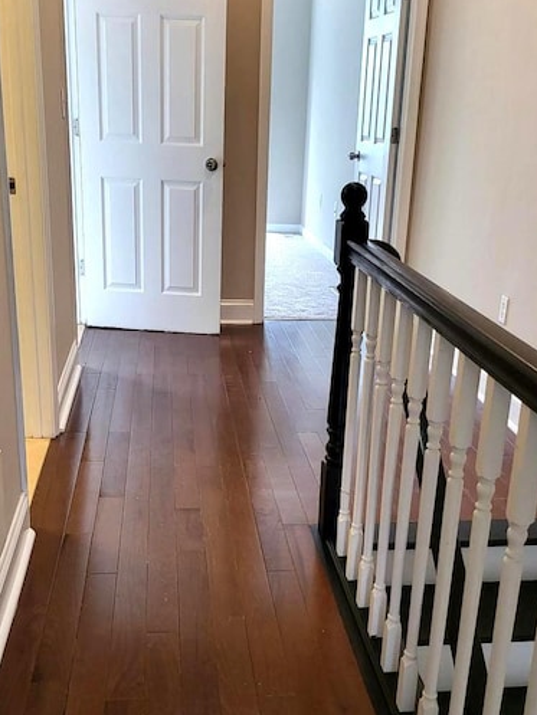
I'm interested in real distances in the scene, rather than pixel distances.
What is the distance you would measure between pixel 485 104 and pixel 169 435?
2032 mm

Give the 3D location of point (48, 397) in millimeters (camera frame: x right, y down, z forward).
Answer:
(-837, 155, 3351)

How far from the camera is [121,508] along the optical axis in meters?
2.84

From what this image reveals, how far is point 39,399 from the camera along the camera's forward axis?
3343 millimetres

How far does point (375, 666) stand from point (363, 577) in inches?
9.6

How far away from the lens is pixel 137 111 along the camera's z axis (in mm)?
4719

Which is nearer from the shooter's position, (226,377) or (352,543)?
(352,543)

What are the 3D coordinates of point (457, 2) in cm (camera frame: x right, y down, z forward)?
(92, -173, 443)

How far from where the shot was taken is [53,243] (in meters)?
3.55

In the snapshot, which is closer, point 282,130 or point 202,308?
point 202,308

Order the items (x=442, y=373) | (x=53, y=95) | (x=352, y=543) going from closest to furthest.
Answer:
(x=442, y=373)
(x=352, y=543)
(x=53, y=95)

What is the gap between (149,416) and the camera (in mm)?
3687

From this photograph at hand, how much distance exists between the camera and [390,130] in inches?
199

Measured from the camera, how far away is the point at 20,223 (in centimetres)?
321

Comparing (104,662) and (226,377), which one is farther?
(226,377)

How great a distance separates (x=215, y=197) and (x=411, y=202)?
1.11 m

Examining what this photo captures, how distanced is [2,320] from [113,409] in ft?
4.96

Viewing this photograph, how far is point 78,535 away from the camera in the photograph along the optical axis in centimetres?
265

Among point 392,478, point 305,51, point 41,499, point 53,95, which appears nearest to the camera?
point 392,478

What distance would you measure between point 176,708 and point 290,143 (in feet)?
24.0

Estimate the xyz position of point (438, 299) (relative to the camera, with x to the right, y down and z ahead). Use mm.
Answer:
(297, -99, 1554)

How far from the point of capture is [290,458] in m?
3.32

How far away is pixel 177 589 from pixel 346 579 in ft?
1.52
